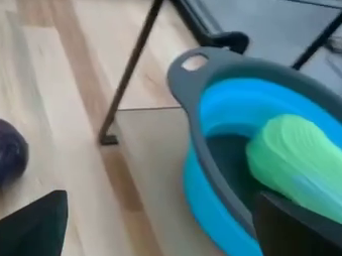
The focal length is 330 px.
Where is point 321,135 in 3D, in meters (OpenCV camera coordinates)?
(0.114, 0.006, 0.267)

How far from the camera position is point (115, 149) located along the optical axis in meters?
0.339

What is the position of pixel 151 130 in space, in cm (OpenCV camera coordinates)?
(-1.9, 0.3, 31.3)

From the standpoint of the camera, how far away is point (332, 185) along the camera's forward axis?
245 millimetres

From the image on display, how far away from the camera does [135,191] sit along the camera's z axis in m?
0.317

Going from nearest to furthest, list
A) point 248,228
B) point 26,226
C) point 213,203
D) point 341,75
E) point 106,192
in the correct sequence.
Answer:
point 26,226 → point 248,228 → point 213,203 → point 106,192 → point 341,75

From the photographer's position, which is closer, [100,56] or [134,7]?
[100,56]

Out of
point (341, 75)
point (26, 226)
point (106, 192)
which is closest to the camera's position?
point (26, 226)

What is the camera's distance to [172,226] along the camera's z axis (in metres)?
0.258

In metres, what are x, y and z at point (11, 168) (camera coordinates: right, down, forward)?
(-0.123, 0.031, 0.239)

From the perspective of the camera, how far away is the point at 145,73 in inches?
17.28

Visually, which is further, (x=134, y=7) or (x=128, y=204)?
(x=134, y=7)

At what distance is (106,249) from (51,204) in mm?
199

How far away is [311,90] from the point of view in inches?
12.74

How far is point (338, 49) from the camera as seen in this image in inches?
114.35

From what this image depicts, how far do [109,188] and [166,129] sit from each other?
7.9 cm

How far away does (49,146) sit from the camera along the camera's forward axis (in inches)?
12.10

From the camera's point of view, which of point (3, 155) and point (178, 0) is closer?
point (3, 155)

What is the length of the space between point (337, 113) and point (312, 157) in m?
0.092

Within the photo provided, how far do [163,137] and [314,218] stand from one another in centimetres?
23.0

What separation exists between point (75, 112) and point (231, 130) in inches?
6.44

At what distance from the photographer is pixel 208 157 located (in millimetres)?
203
